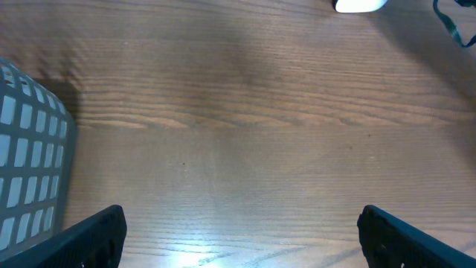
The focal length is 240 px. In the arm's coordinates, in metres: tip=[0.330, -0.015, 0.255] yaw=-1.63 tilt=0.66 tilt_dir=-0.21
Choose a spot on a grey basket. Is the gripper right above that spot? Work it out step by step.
Grey basket: at (37, 122)
Going straight down, the gripper lands at: (219, 192)
Error right in the image ~ -0.193 m
Error up in the image ~ 0.075 m
Image right, in the arm's axes = (cos(yaw), sin(yaw)) = (cos(-1.63), sin(-1.63)) = (-0.059, -0.998)
Image up, in the arm's axes = (-sin(yaw), cos(yaw)) = (0.998, -0.059)
Move = error right * image right + error up * image up = -0.193 * (-0.059, -0.998) + 0.075 * (0.998, -0.059) = (0.086, 0.188) m
New position = tip + move = (0.330, -0.015) + (0.086, 0.188) = (0.416, 0.173) m
Distance to move = sqrt(0.086**2 + 0.188**2) = 0.207 m
Lined up (within 0.02 m)? 0.207 >= 0.02, so no
